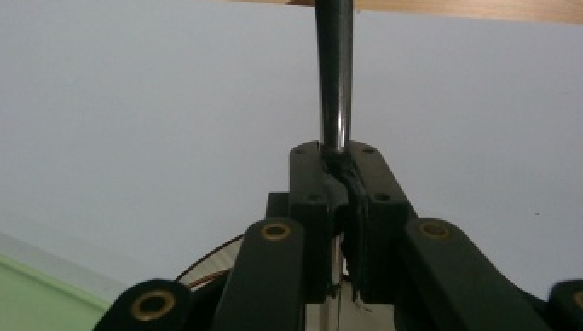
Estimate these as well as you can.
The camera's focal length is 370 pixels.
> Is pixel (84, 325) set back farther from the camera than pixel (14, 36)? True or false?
false
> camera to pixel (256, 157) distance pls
0.221 metres.
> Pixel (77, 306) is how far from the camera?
Depth: 0.195 metres.
